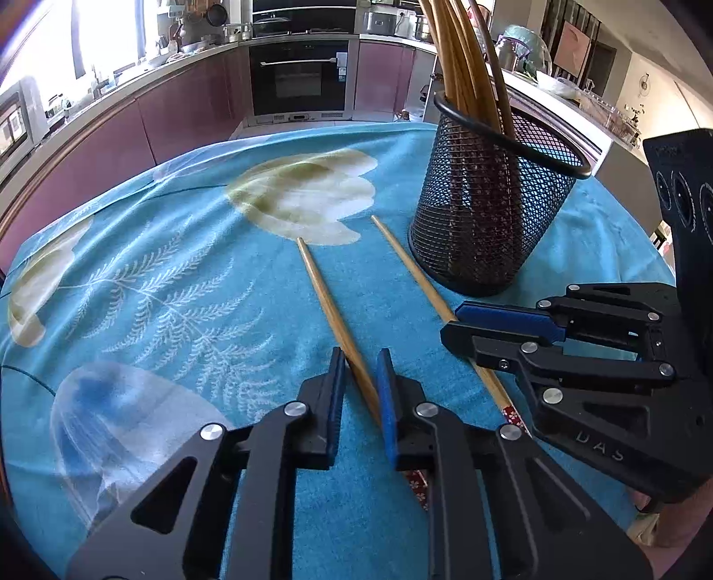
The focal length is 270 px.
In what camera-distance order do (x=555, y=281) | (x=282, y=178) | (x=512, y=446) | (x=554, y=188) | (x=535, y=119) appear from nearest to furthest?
(x=512, y=446) < (x=554, y=188) < (x=535, y=119) < (x=555, y=281) < (x=282, y=178)

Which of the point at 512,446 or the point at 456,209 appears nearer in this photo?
the point at 512,446

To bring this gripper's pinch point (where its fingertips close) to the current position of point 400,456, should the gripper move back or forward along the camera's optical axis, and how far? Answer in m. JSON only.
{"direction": "back", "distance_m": 0.065}

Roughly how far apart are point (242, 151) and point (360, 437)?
252 mm

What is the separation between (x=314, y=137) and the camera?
0.242 meters

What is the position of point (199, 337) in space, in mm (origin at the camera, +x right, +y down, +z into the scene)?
(-85, 26, 127)

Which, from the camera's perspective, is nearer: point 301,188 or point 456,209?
point 456,209

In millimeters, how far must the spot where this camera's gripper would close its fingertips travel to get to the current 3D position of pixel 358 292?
39

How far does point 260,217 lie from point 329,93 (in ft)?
7.245

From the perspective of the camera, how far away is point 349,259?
166 mm

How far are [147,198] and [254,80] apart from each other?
2.169 m

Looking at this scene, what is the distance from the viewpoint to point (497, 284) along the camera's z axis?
5.99 inches

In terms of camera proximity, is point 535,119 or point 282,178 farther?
point 282,178

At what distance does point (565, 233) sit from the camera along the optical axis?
20.8 cm

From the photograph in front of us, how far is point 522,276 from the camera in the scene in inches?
6.71

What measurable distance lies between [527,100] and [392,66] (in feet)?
5.205

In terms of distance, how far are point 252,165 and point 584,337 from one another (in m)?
0.273

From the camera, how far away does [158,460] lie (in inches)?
3.34

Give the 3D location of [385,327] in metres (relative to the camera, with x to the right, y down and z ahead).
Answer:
(0.014, 0.020, 0.141)

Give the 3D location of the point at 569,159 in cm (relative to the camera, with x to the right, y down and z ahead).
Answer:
(12.0, -7.4, 10.9)

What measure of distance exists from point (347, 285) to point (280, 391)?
0.069 m

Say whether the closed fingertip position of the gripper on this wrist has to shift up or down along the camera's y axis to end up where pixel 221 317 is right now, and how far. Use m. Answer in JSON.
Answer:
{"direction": "up", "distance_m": 0.019}

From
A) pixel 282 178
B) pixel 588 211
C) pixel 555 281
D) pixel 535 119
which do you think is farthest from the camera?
pixel 588 211

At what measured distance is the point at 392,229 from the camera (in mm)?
185

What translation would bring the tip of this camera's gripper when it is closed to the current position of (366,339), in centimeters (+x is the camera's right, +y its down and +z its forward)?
(0.4, -0.9, 0.6)

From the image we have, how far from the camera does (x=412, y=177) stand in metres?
0.225

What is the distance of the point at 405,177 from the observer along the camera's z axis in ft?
0.733
